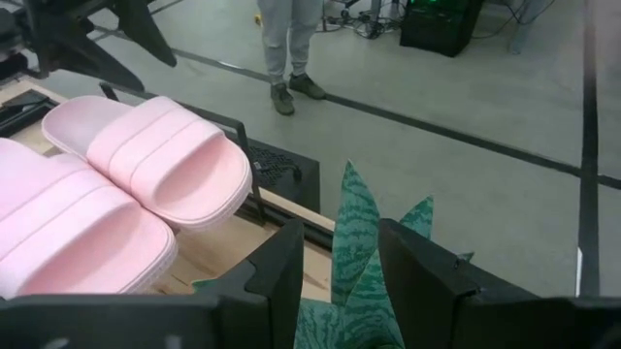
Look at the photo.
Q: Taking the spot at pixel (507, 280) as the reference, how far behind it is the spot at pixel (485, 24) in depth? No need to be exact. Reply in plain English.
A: I'd say 1.4 m.
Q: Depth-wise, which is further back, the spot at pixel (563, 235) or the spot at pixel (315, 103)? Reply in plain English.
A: The spot at pixel (315, 103) is farther.
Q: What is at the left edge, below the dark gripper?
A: A pair of pink slides.
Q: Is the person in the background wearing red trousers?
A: No, they're grey.
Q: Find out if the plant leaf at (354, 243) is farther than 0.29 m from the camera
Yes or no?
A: No
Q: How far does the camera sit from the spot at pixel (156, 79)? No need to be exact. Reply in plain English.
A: About 2.3 m.
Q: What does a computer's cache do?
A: It keeps frequently used data close at hand so it can be accessed faster.
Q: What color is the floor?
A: Grey, with dark lines.
